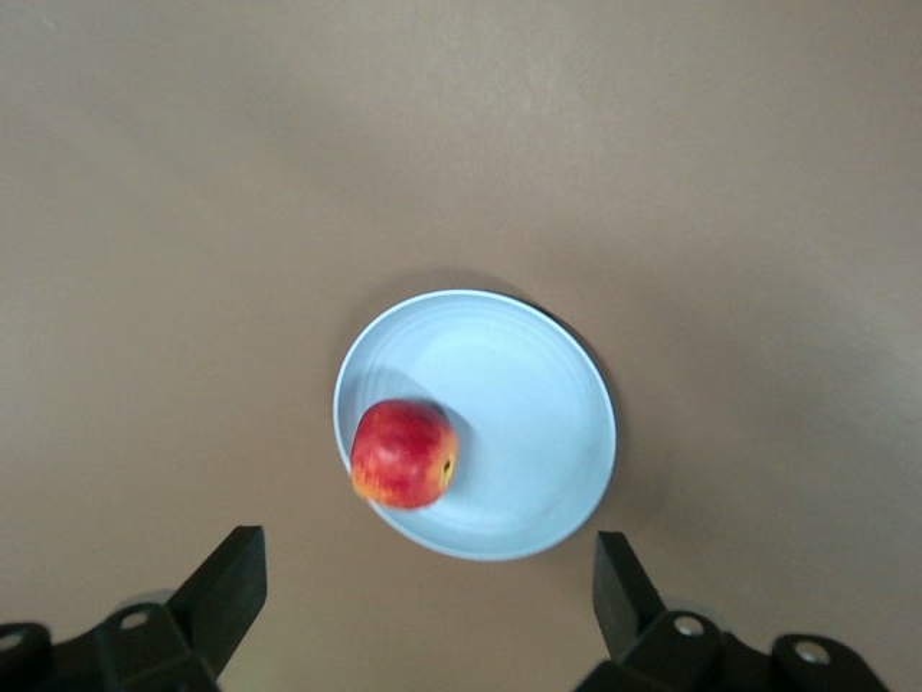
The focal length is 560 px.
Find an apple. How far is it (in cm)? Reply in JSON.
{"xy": [405, 447], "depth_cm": 35.1}
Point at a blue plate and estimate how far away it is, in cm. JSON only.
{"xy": [520, 389], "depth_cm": 38.5}
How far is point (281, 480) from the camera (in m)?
0.471
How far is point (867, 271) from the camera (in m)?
0.320
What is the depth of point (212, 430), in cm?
47.6
